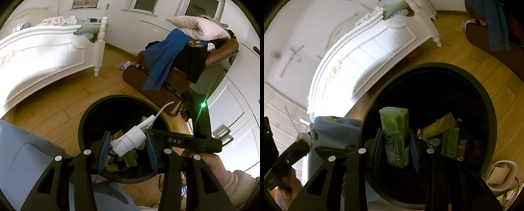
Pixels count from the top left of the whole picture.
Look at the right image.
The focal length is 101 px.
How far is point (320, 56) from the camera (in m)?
1.996
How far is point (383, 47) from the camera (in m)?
0.738
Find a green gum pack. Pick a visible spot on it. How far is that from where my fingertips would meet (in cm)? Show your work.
Where the fingertips would meet: at (395, 136), depth ≈ 12.9 cm
Green gum pack: at (395, 136), depth ≈ 10.2 cm
Ahead = object depth − fingertip depth = 10.2 − 12.9 = -2.7 cm
Right of the fingertips ≈ 0.0 cm
Down from the fingertips ≈ -0.7 cm
Total distance = √(ahead² + right² + down²) = √((-2.7)² + 0.0² + (-0.7)²) = 2.8 cm
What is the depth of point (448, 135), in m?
0.294
